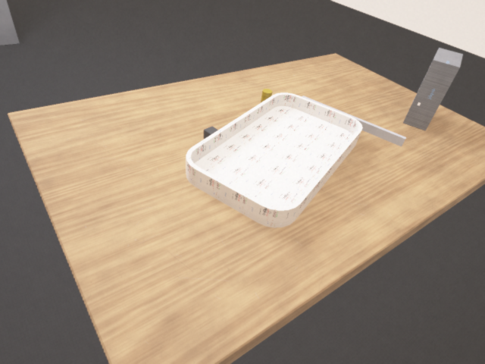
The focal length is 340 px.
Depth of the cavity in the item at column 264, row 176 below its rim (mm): 30
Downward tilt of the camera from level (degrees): 40
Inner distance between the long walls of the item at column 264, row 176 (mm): 197
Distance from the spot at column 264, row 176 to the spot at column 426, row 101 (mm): 452
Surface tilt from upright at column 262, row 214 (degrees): 0
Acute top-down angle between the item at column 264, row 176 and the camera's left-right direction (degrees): 56
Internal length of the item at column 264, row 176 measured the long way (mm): 351
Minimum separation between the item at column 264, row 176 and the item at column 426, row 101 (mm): 166
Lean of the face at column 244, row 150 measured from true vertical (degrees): 90
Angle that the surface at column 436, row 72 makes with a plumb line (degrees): 0
